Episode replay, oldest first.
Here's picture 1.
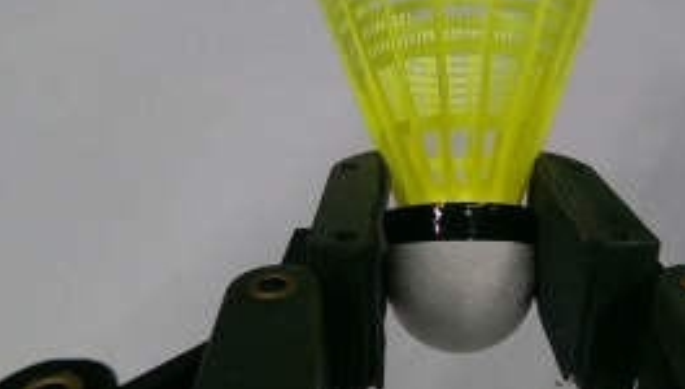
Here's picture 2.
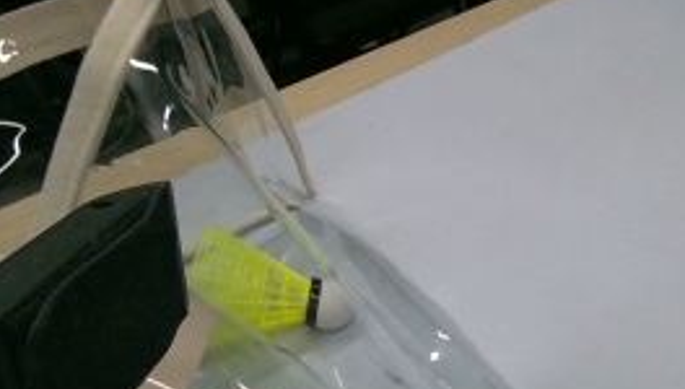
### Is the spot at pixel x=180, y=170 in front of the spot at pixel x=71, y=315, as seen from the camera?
no

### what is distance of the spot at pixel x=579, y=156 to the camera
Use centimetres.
37.0

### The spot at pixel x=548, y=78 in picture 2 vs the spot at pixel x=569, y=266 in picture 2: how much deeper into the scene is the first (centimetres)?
15.4

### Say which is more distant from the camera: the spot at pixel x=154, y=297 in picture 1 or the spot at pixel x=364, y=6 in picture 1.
spot at pixel x=154, y=297 in picture 1

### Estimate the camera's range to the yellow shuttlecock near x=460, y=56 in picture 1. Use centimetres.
7.8

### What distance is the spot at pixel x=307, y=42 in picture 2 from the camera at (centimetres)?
122.4

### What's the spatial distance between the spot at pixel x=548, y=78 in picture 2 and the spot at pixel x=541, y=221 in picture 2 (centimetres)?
17.5

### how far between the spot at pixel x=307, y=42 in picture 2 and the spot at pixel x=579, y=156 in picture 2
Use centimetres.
93.3

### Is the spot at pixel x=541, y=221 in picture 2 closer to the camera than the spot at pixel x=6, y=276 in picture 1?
no

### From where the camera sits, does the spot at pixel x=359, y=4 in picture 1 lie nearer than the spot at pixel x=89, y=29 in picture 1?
yes

